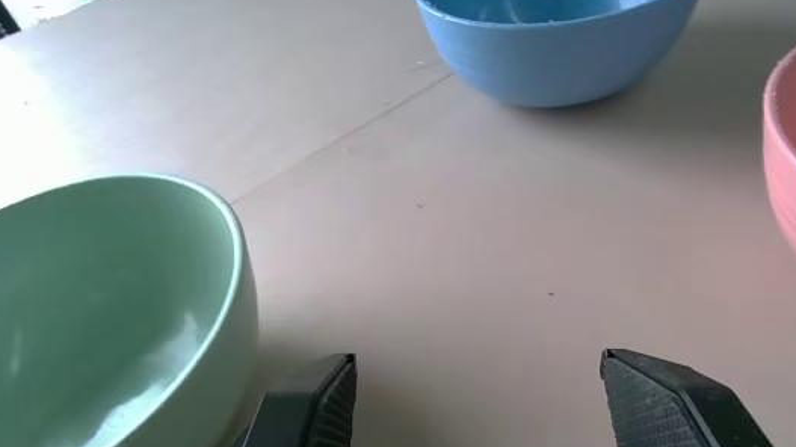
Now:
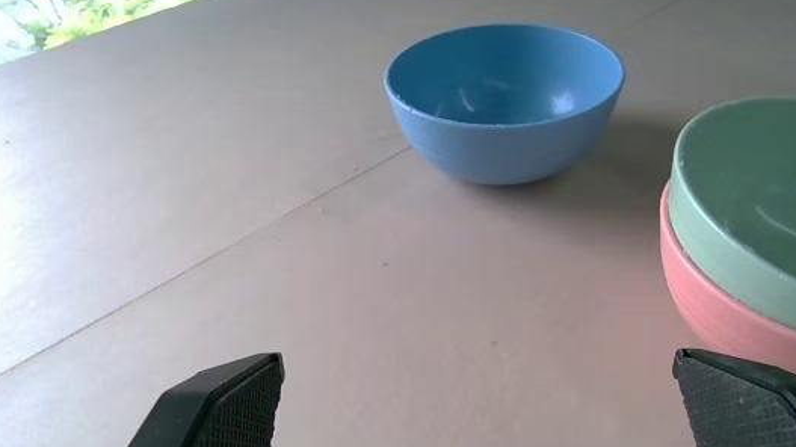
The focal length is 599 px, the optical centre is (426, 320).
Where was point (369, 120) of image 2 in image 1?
[404, 49]
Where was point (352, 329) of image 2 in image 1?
[379, 284]
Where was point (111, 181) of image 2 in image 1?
[125, 139]
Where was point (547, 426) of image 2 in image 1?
hidden
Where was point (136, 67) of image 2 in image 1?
[160, 21]
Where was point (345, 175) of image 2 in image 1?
[375, 111]
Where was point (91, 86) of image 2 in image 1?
[114, 45]
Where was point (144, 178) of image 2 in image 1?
[159, 133]
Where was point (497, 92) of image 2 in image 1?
[552, 0]
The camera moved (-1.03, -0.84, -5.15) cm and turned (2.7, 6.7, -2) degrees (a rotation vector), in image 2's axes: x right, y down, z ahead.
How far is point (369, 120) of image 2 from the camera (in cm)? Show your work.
In image 1: (404, 49)
Lens distortion: small
Without the rotation = (404, 49) rotated by (-2.7, -6.7, 2) degrees = (343, 78)
Disparity in y = 78 - 120 = -42 px
Pixels from centre = 78 - 320 = -242 px
Depth = (focal length * move down - pixels from centre * move ahead) / disparity = (599 * (-0.84) - (-242) * (-5.15)) / (-42) = (-503.16 - 1246.3) / (-42) = -1749.46 / (-42) = 41.7 cm
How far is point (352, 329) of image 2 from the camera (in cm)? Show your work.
In image 1: (379, 284)
Lens distortion: small
Without the rotation = (379, 284) rotated by (-2.7, -6.7, 2) degrees = (309, 309)
Disparity in x = 309 - 352 = -43 px
Pixels from centre = 309 - 426 = -117 px
Depth = (focal length * move right - pixels from centre * move ahead) / disparity = (599 * (-1.03) - (-117) * (-5.15)) / (-43) = (-616.97 - 602.55) / (-43) = -1219.52 / (-43) = 28.4 cm
